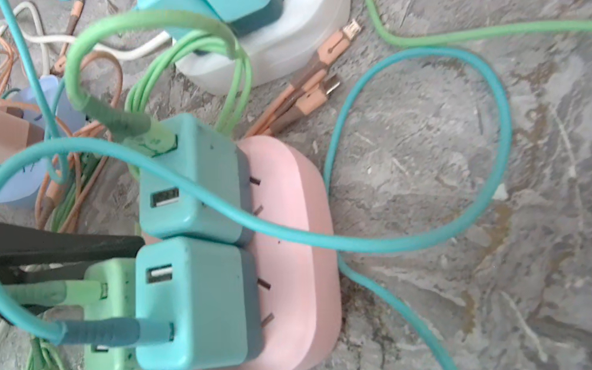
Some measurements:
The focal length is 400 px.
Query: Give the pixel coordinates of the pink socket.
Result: (291, 257)
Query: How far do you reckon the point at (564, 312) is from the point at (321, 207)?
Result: Roughly 85mm in a straight line.
